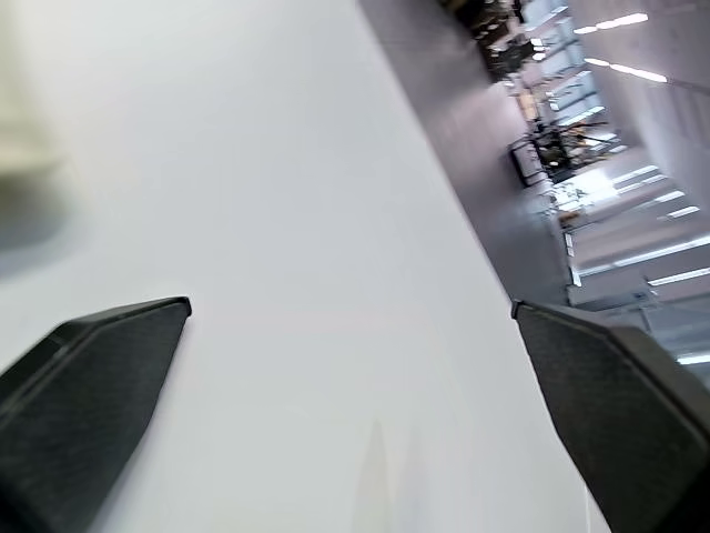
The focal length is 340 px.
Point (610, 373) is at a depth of 6 centimetres.
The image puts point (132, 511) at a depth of 8 centimetres.
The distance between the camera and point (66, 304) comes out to 8 centimetres.
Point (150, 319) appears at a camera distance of 8 centimetres.
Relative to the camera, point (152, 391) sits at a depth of 8 centimetres.
